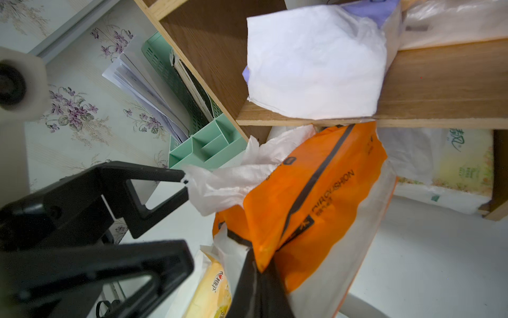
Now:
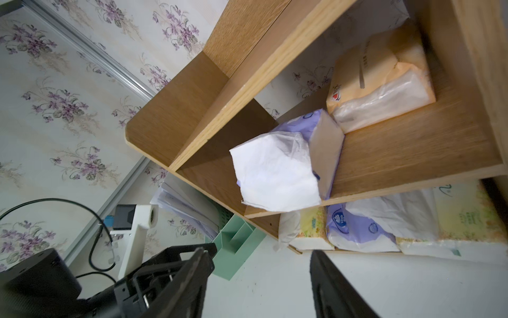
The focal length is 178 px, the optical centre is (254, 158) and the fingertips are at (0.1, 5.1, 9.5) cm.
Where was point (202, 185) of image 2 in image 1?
[194, 61]
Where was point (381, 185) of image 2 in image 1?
[438, 115]
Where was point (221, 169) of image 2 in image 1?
[221, 51]
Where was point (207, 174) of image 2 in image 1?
[203, 49]
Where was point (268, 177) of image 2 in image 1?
[305, 68]
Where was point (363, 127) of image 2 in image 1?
[427, 47]
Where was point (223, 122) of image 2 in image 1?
out of view
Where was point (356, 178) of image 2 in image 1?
[404, 103]
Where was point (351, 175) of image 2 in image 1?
[397, 99]
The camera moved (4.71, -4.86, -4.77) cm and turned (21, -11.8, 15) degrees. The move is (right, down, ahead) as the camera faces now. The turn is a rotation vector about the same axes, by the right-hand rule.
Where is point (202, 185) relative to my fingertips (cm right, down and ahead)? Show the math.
In image 1: (194, 61)
Lens distortion: small, but non-square pixels can throw off triangulation
Depth by eye ≈ 29.6 cm
Right of the camera ≈ -8.6 cm
Down from the camera ≈ 4.2 cm
Offset = (right, down, depth) - fingertips = (-8.6, 4.2, 29.6) - (0.1, 5.1, 9.5) = (-8.7, -0.9, 20.1) cm
Between the fingers? no
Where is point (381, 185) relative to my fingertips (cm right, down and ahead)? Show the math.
In image 1: (438, 115)
Lens distortion: small
With the camera's turn undone = (438, 115) rotated by (-21, 11.8, -15) degrees = (499, 118)
Disparity in x = 499 - 381 = 118 px
Pixels from centre = 499 - 254 = 245 px
Depth = (focal length * move right - pixels from centre * move ahead) / disparity = (178 * 4.71 - 245 * (-4.77)) / 118 = (838.38 - (-1168.65)) / 118 = 2007.03 / 118 = 17.0 cm
Right of the camera ≈ 12.1 cm
Down from the camera ≈ 2.4 cm
Offset = (right, down, depth) - fingertips = (12.1, 2.4, 17.0) - (0.1, 5.1, 9.5) = (12.0, -2.7, 7.5) cm
Between the fingers? no
